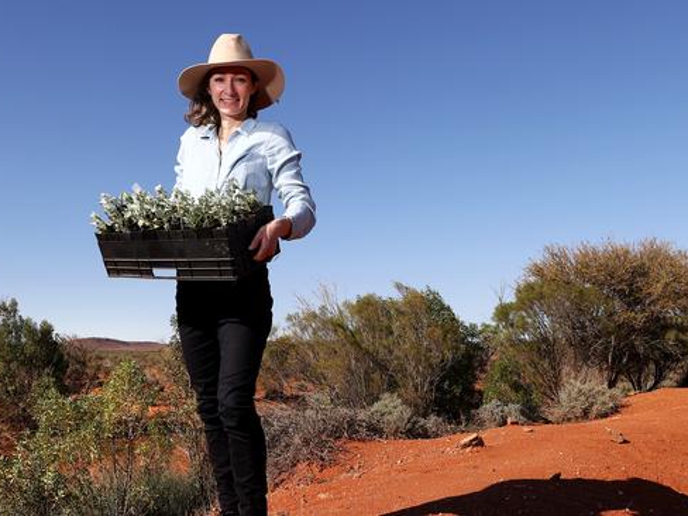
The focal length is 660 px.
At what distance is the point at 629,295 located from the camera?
1616cm

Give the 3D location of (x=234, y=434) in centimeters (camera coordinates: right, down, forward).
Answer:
(-43, 70, 258)

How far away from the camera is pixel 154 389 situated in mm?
4884

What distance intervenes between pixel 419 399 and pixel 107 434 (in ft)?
22.5

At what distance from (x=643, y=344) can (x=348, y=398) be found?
7873 mm

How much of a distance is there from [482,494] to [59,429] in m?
3.09

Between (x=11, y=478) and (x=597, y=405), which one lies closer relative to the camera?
(x=11, y=478)

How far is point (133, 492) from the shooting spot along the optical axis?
4.86m

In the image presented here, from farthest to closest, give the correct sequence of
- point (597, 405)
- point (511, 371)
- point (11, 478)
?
point (511, 371) → point (597, 405) → point (11, 478)

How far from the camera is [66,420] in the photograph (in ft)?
15.6

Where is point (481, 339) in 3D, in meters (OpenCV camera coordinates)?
(2.78, 1.64, 13.37)

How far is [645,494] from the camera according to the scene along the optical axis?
176 inches

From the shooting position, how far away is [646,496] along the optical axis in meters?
4.42

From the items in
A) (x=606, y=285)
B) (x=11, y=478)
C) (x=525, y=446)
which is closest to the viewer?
(x=11, y=478)

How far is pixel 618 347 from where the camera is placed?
48.2 feet

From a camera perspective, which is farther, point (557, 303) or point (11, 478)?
point (557, 303)

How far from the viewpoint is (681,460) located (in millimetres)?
5642

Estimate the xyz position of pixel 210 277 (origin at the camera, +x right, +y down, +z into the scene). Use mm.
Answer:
(-486, 69, 2378)

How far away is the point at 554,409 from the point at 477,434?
5165mm

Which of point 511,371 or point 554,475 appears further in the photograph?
point 511,371

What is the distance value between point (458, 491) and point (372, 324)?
7348 mm

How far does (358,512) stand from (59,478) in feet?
7.45

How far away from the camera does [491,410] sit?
10.1m
